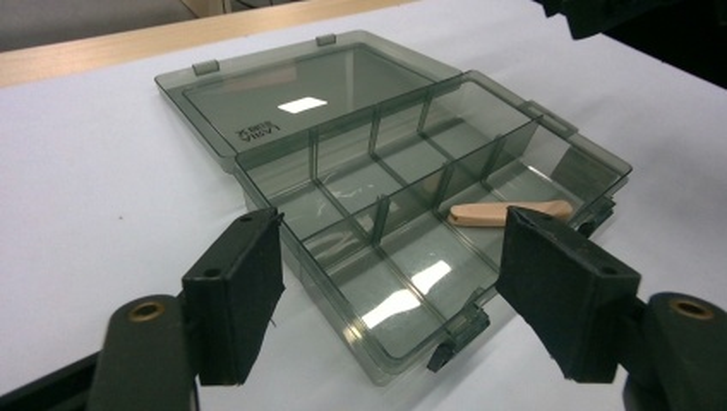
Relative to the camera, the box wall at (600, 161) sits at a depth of 23.3 cm.
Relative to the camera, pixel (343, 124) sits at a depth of 22.9 cm.
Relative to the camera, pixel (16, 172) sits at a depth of 21.6 cm.
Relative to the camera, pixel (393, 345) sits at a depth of 17.7 cm.
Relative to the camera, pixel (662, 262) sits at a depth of 23.6 cm.
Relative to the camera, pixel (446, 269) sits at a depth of 20.9 cm.
